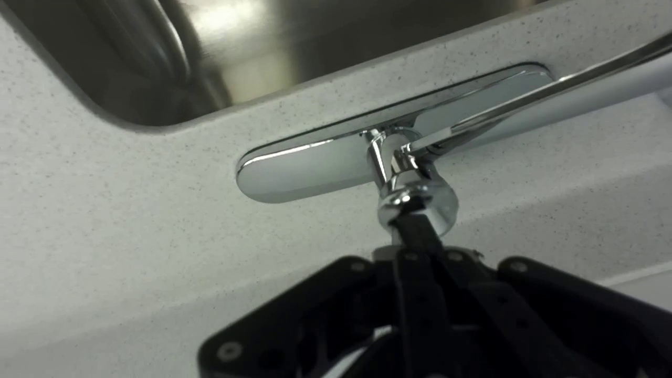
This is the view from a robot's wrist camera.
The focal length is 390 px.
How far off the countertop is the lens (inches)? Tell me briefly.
The camera is 9.4 inches above the countertop.
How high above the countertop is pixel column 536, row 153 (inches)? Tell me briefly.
Measured up from the countertop, pixel column 536, row 153 is at 0.0 inches.
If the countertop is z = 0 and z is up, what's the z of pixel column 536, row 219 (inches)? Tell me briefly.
Relative to the countertop, the height of pixel column 536, row 219 is 0.9 inches.
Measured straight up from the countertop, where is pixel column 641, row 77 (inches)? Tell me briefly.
Pixel column 641, row 77 is 5.0 inches above the countertop.
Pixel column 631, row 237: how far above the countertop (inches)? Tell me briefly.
Measured up from the countertop, pixel column 631, row 237 is at 2.7 inches.
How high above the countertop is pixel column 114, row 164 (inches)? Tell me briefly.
Measured up from the countertop, pixel column 114, row 164 is at 0.0 inches.
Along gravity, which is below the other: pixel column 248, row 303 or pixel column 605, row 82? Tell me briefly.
Of pixel column 248, row 303 and pixel column 605, row 82, pixel column 248, row 303 is lower.
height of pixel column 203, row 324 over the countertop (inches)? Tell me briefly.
Relative to the countertop, the height of pixel column 203, row 324 is 1.4 inches.
